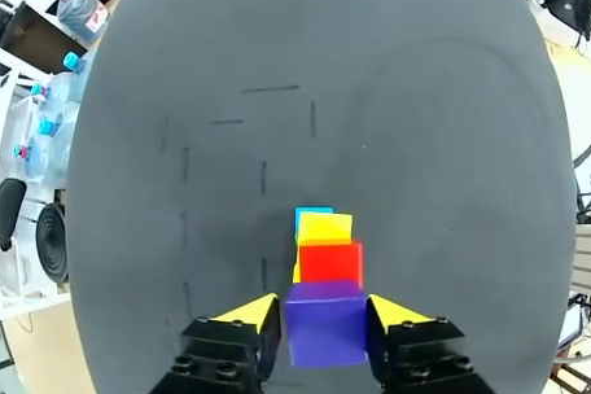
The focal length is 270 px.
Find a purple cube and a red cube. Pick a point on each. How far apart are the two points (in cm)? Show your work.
Purple cube: pixel (324, 325), depth: about 9.4 cm
Red cube: pixel (331, 262), depth: about 12.6 cm
Difference across the image: about 1.8 cm
Depth difference = 12.6 - 9.4 = 3.2 cm
Total distance = sqrt(difference across the image^2 + depth difference^2) = sqrt(1.8^2 + 3.2^2) = 3.7 cm
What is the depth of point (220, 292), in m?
0.241
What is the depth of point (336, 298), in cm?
9.6
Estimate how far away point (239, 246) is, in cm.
24.4
